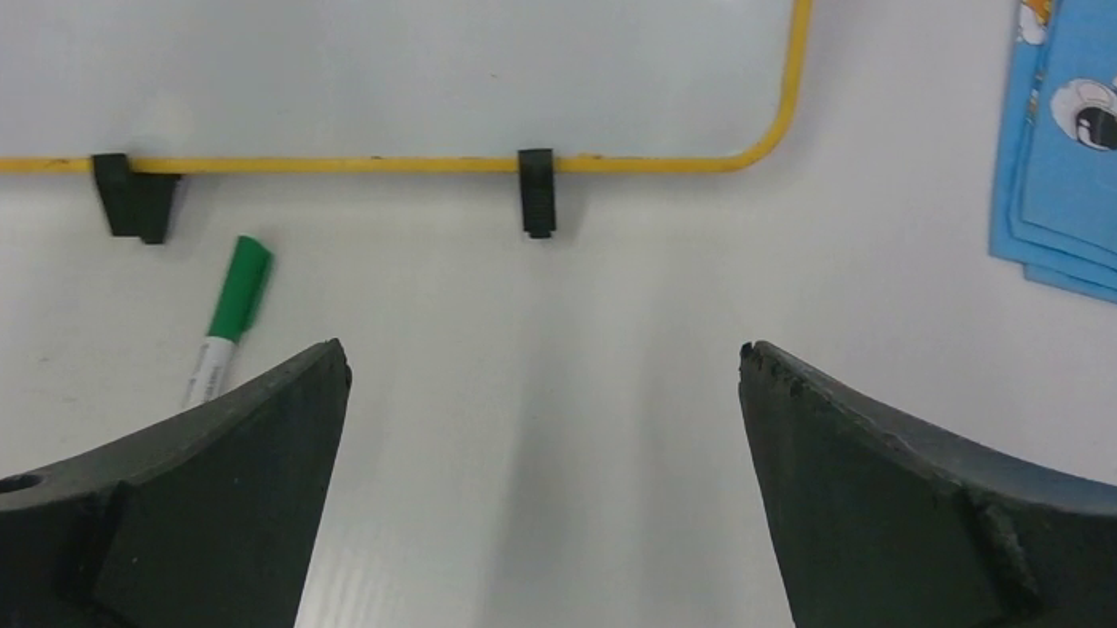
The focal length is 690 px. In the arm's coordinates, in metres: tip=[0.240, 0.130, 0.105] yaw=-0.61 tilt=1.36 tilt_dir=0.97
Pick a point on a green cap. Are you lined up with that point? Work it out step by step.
Green cap: pixel (249, 266)
Where the gripper would land if lowered vertically: (549, 455)
Offset right in the image ~ -0.114 m
Offset up in the image ~ 0.069 m
Image right, in the arm's axes = (cos(yaw), sin(yaw)) = (cos(-0.61), sin(-0.61)) = (0.820, -0.573)
Image up, in the arm's axes = (-sin(yaw), cos(yaw)) = (0.573, 0.820)
Move = offset right * image right + offset up * image up = -0.114 * (0.820, -0.573) + 0.069 * (0.573, 0.820) = (-0.054, 0.122) m
Goal = tip + move = (0.240, 0.130) + (-0.054, 0.122) = (0.186, 0.252) m
Length of the move = sqrt((-0.054)**2 + 0.122**2) = 0.133 m
Lined up (within 0.02 m)? 0.133 >= 0.02, so no
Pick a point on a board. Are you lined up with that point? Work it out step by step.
Board: pixel (206, 31)
Where the gripper would land if lowered vertically: (549, 455)
Offset right in the image ~ -0.115 m
Offset up in the image ~ 0.127 m
Image right, in the arm's axes = (cos(yaw), sin(yaw)) = (cos(-0.61), sin(-0.61)) = (0.820, -0.573)
Image up, in the arm's axes = (-sin(yaw), cos(yaw)) = (0.573, 0.820)
Move = offset right * image right + offset up * image up = -0.115 * (0.820, -0.573) + 0.127 * (0.573, 0.820) = (-0.022, 0.170) m
Goal = tip + move = (0.240, 0.130) + (-0.022, 0.170) = (0.218, 0.300) m
Length of the move = sqrt((-0.022)**2 + 0.170**2) = 0.171 m
Lined up (within 0.02 m)? 0.171 >= 0.02, so no
